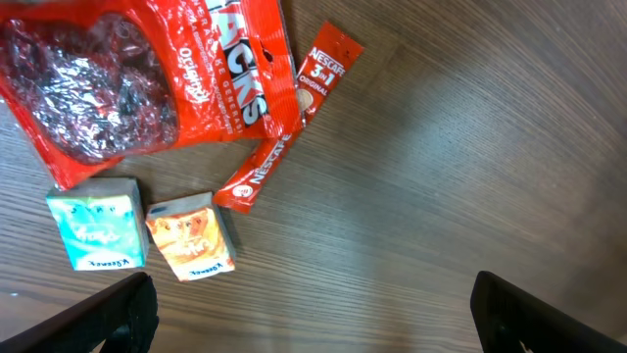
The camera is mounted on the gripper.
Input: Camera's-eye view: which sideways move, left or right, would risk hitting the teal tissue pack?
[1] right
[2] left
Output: 2
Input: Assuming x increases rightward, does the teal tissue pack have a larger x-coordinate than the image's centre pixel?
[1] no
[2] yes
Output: 1
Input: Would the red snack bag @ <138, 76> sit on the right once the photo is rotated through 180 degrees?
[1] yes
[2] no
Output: 1
